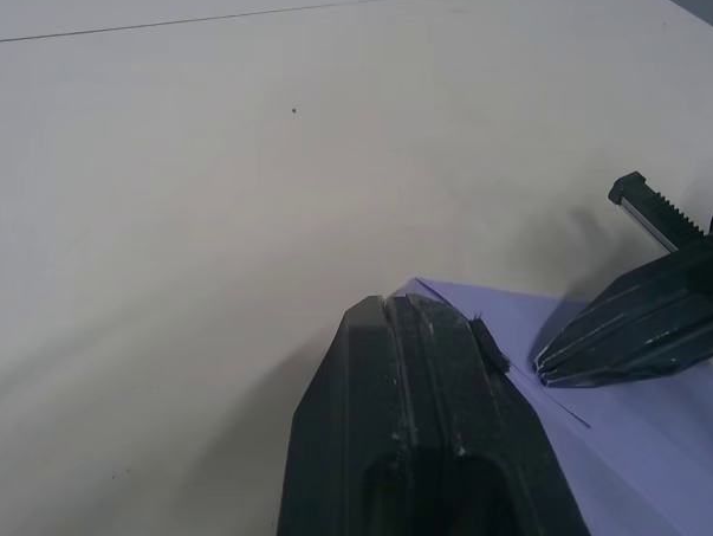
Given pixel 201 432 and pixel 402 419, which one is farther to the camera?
pixel 201 432

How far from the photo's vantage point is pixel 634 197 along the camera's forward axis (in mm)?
147

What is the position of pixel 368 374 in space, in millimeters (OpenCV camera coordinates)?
(2, 14, 63)

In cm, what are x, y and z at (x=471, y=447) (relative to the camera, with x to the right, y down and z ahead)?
(1.4, 2.2, 5.6)

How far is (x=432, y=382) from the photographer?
0.205ft

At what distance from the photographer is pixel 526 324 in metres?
0.143

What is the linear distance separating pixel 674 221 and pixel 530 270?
1.79 inches

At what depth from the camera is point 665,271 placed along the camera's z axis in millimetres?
129

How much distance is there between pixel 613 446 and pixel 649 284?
0.045 meters

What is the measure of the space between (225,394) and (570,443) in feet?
0.291

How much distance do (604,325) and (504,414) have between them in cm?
8.0

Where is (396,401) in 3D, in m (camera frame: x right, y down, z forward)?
(0.005, 0.017, 0.060)

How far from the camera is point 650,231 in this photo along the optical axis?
145 millimetres

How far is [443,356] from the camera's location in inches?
2.62

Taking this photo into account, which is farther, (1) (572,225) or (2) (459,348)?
(1) (572,225)

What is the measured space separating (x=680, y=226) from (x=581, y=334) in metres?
0.051

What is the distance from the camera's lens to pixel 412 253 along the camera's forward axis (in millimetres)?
152

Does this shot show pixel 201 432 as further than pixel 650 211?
No

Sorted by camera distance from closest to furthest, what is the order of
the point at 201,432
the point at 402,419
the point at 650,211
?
the point at 402,419, the point at 201,432, the point at 650,211

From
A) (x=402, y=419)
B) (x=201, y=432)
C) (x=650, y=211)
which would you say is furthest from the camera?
(x=650, y=211)

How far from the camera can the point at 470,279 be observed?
15.1 centimetres

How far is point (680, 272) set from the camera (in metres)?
0.127
